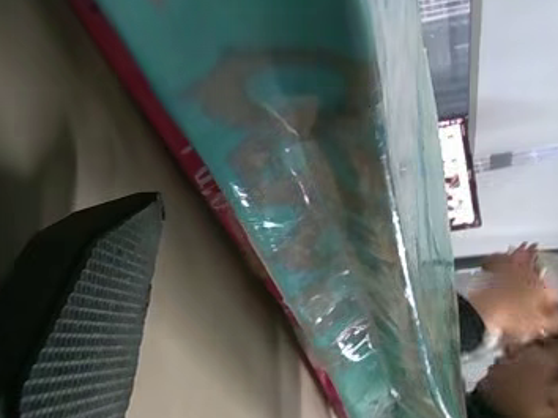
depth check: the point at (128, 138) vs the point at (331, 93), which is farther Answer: The point at (128, 138).
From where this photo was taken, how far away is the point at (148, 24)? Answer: Approx. 7.1 cm.
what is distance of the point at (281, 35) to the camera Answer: Approx. 6.8 cm.
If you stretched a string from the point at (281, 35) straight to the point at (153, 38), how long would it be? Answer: Approx. 1.6 cm.
